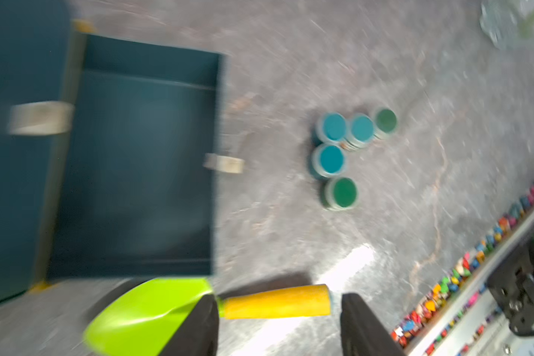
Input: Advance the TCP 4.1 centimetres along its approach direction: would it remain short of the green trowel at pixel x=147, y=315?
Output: Yes
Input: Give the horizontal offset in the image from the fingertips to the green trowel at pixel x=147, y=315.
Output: Left by 11.5 centimetres
